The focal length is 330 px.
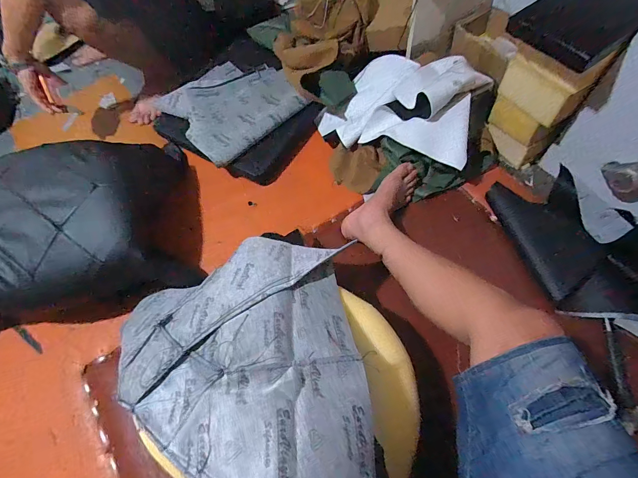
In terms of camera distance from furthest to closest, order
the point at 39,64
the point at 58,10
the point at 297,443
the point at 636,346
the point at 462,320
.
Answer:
the point at 39,64, the point at 58,10, the point at 636,346, the point at 462,320, the point at 297,443

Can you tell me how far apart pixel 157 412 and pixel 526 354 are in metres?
0.501

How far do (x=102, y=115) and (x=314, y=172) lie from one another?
2.491ft

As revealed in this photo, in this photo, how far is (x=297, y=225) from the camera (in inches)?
34.25

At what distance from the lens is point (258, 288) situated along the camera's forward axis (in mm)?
554

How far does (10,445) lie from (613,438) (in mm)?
1043

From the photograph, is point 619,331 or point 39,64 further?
point 39,64

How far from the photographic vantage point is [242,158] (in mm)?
896

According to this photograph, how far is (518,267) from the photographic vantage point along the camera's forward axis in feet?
2.513

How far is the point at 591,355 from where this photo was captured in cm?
66.6

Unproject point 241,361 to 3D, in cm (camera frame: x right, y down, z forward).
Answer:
(-10.6, 16.7, 44.7)

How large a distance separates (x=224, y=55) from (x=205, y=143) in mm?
371

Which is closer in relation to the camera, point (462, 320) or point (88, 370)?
point (462, 320)

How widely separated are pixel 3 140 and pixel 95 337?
0.812m

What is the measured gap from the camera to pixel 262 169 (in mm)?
912

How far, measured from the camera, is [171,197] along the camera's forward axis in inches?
33.46

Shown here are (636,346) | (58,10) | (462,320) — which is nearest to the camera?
(462,320)

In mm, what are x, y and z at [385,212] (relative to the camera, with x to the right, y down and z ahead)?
(156, -62, 770)

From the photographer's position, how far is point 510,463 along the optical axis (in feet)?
1.344

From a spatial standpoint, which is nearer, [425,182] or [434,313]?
[434,313]

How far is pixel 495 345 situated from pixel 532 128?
0.515 m

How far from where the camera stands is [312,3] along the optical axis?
0.957 meters

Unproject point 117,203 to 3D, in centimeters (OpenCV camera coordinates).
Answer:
(-42.5, -7.5, 69.6)
